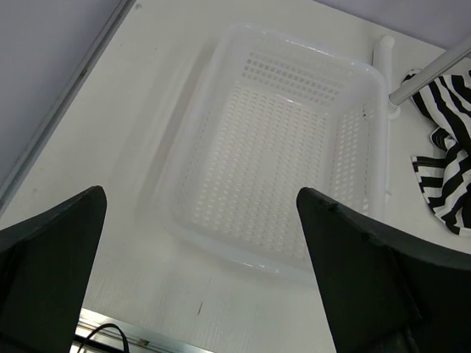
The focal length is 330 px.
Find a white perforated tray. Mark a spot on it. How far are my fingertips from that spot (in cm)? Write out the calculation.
Where the fingertips would meet: pixel (204, 195), depth: about 14.9 cm
White perforated tray: pixel (285, 116), depth: about 56.4 cm
Forward = object depth - fingertip depth = 56.4 - 14.9 = 41.5 cm
Right of the fingertips: about 13.4 cm
Down from the fingertips: about -8.2 cm
Total distance = sqrt(forward^2 + right^2 + down^2) = sqrt(41.5^2 + 13.4^2 + (-8.2)^2) = 44.4 cm
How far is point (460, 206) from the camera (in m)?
0.53
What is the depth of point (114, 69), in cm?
55.1
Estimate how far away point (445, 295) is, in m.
0.06
